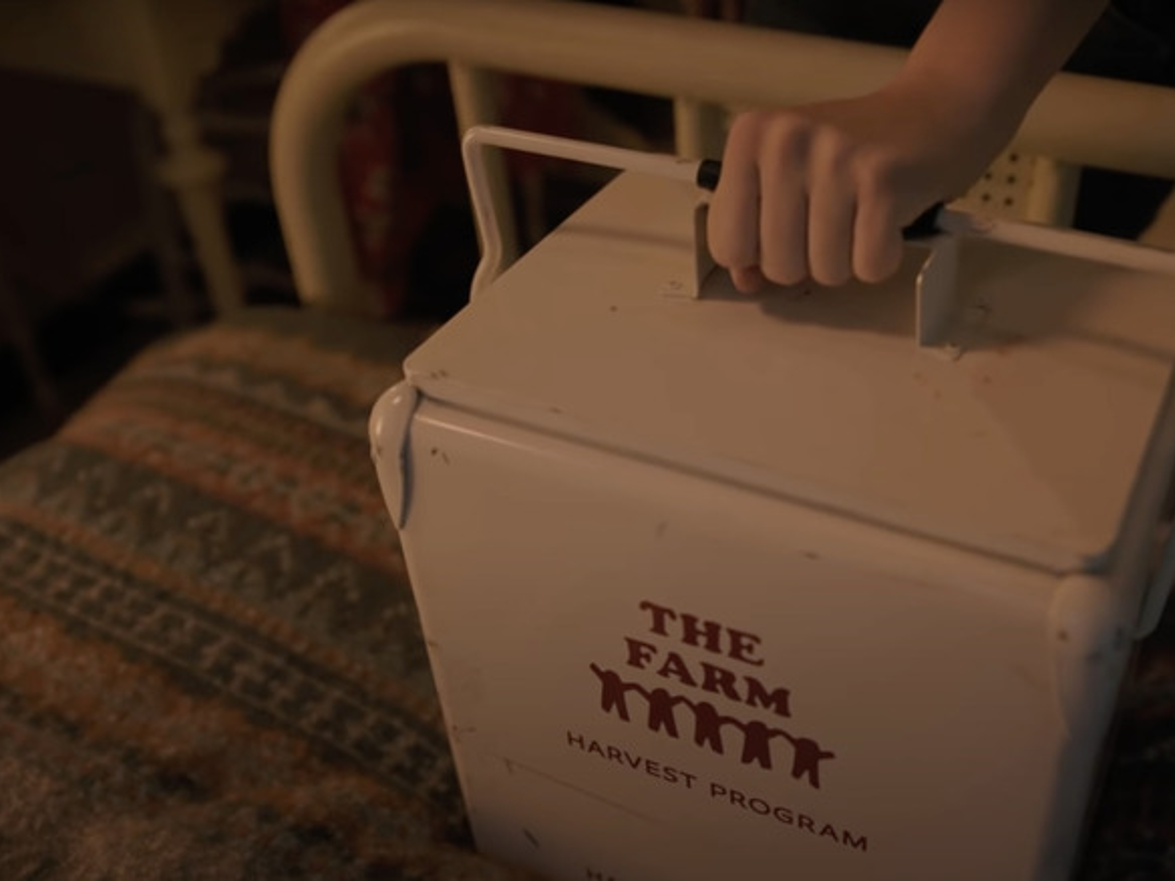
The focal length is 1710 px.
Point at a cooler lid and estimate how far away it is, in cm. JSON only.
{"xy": [835, 379], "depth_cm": 68.0}
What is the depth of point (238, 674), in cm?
92.5
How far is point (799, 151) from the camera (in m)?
0.64
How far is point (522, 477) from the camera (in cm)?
67.6
